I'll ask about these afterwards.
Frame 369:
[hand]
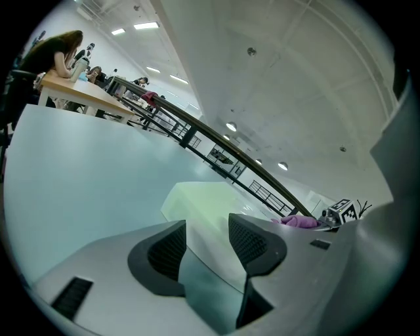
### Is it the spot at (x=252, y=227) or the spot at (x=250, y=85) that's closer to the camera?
The spot at (x=252, y=227).

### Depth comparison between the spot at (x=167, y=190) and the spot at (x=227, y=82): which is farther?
I'd go with the spot at (x=227, y=82).

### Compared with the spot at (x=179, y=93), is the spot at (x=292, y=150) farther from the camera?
No

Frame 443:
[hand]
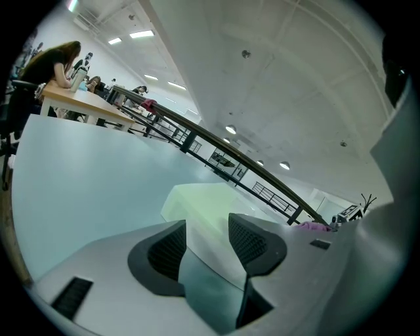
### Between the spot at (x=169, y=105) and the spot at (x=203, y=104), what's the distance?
It comes to 280 cm.

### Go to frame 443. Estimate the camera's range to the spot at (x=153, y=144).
About 46 cm from the camera.

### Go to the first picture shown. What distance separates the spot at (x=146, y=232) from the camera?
It's roughly 7 cm from the lens.

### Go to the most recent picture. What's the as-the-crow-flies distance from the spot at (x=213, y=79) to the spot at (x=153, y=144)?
About 351 cm, straight-line.

